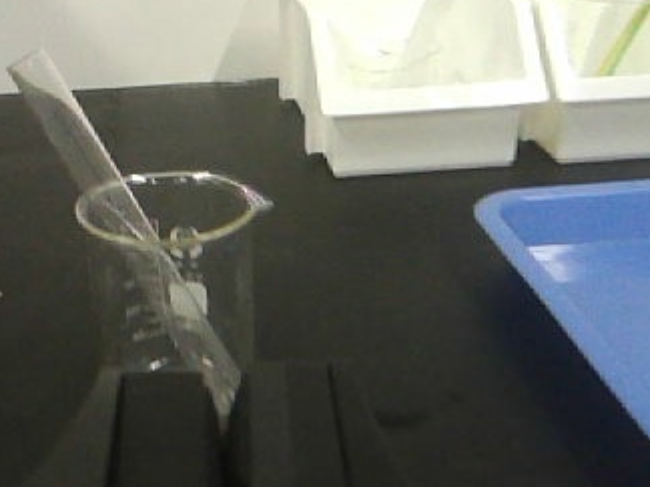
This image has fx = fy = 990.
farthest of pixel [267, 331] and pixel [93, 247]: pixel [267, 331]
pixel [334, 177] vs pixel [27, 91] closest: pixel [27, 91]
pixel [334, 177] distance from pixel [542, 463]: 31.7 centimeters
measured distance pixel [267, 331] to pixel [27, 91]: 18.0 centimeters
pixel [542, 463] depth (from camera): 41.9 centimeters
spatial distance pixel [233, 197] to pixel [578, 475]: 17.9 centimeters
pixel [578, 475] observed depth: 41.3 centimeters
